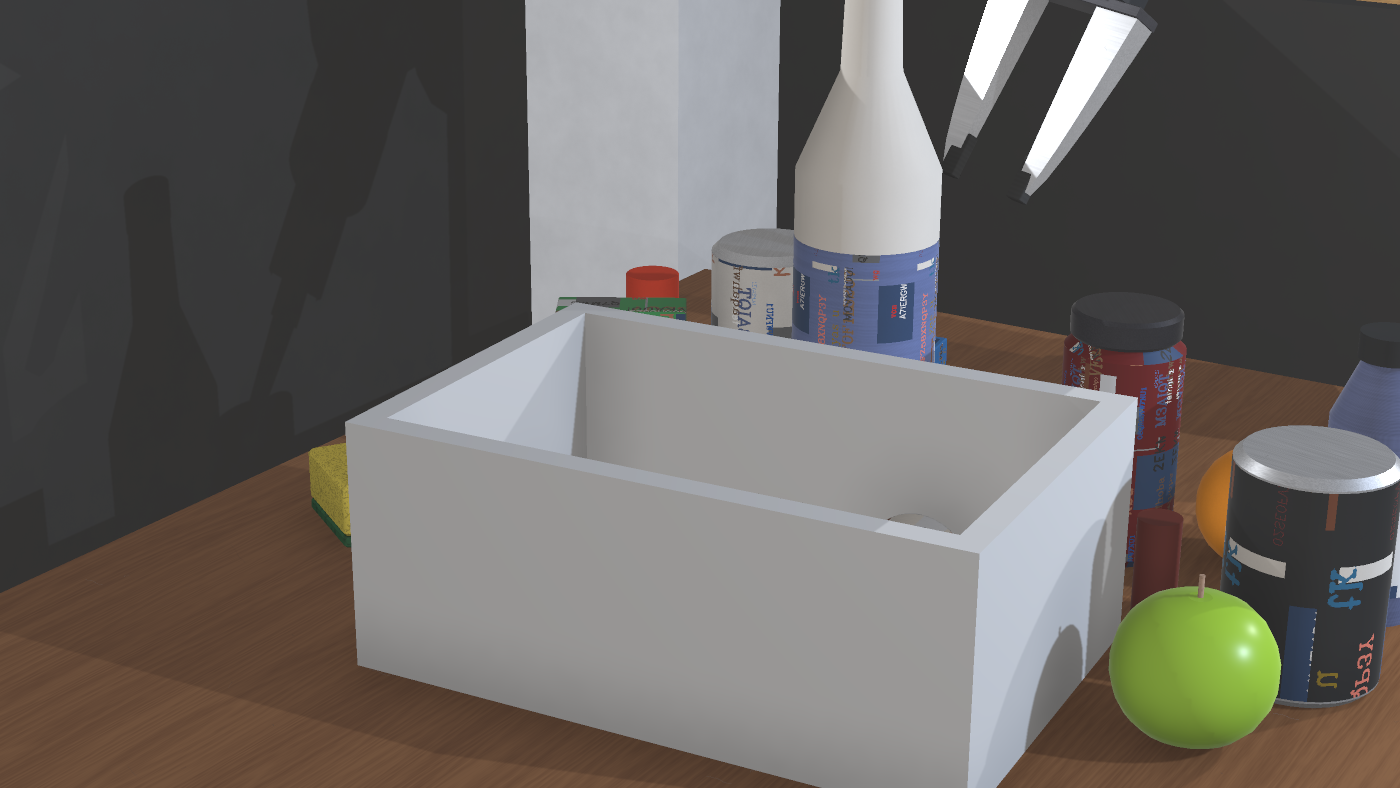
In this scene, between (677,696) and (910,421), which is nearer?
(677,696)

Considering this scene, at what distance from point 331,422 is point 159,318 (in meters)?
0.194

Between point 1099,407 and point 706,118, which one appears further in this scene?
point 706,118

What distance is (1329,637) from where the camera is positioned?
990mm

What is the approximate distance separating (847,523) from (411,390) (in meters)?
0.245

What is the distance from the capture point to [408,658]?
1025 mm

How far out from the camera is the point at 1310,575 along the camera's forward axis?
38.63 inches

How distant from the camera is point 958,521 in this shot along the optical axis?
108.4cm

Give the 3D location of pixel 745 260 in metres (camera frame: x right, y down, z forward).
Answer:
(0.025, -0.073, 1.241)

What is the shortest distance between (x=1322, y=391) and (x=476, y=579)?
638mm

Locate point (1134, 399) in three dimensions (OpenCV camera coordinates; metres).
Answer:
(0.199, 0.003, 1.033)

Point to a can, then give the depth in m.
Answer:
(1315, 554), 0.978 m

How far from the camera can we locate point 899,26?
113.4cm

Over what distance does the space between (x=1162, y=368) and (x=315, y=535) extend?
1.455 ft

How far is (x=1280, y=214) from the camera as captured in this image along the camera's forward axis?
1525 mm

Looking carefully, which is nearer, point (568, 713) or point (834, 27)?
point (568, 713)

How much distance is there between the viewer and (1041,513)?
93.2cm

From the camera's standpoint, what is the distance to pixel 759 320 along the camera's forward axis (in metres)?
1.248
